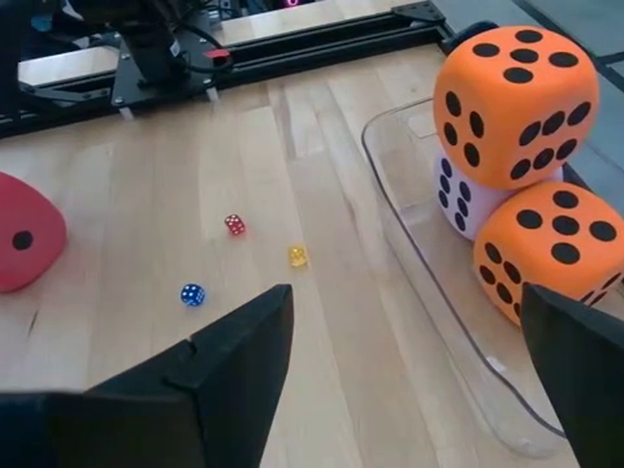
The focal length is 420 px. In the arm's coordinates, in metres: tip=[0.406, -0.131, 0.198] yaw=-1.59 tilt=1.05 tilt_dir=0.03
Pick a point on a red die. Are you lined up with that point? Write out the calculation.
Red die: at (12, 222)
Where the gripper would land if lowered straight down: (413, 467)
Gap right in the picture ≈ -0.324 m
Gap up in the picture ≈ 0.170 m
Picture right, in the arm's axes = (cos(yaw), sin(yaw)) = (cos(-1.59), sin(-1.59)) = (-0.019, -1.000)
Picture up, in the arm's axes = (-sin(yaw), cos(yaw)) = (1.000, -0.019)
Move = gap right × picture right + gap up × picture up = -0.324 × (-0.019, -1.000) + 0.170 × (1.000, -0.019) = (0.176, 0.321) m
New position = tip + move = (0.406, -0.131) + (0.176, 0.321) = (0.582, 0.190) m
Length of the move = √(0.176² + 0.321²) = 0.366 m
Lined up (within 0.02 m)? 0.366 ≥ 0.02, so no
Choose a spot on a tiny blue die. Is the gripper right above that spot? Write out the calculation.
Tiny blue die: at (194, 291)
Where the gripper would land if lowered straight down: (413, 467)
Gap right in the picture ≈ -0.175 m
Gap up in the picture ≈ 0.128 m
Picture right, in the arm's axes = (cos(yaw), sin(yaw)) = (cos(-1.59), sin(-1.59)) = (-0.019, -1.000)
Picture up, in the arm's axes = (-sin(yaw), cos(yaw)) = (1.000, -0.019)
Move = gap right × picture right + gap up × picture up = -0.175 × (-0.019, -1.000) + 0.128 × (1.000, -0.019) = (0.131, 0.173) m
New position = tip + move = (0.406, -0.131) + (0.131, 0.173) = (0.537, 0.042) m
Length of the move = √(0.131² + 0.173²) = 0.217 m
Lined up (within 0.02 m)? 0.217 ≥ 0.02, so no
